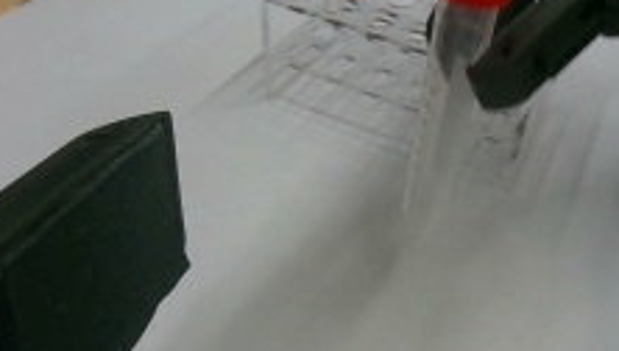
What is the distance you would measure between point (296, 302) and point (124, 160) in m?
0.20

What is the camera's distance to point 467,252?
28.7 cm

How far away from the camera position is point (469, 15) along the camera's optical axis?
0.15 m

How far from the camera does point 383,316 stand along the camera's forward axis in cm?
26.6

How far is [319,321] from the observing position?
265 millimetres

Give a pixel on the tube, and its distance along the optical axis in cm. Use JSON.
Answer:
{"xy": [458, 45], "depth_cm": 16.1}

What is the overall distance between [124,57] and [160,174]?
335 mm

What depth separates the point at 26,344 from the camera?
0.224 ft

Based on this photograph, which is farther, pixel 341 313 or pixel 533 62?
pixel 341 313

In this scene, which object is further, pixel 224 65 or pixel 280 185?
pixel 224 65

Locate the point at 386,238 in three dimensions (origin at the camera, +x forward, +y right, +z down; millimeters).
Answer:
(295, 37, 30)

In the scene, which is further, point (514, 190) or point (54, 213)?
point (514, 190)

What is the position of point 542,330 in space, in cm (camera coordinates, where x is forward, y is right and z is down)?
(25.6, 10.0, 6.7)

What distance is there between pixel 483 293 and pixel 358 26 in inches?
5.69

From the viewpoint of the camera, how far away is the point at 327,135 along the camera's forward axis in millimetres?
347

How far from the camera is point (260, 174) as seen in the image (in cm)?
32.7

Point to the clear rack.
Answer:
(363, 37)

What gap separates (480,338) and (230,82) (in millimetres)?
216

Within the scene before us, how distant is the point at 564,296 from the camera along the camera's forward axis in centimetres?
26.7
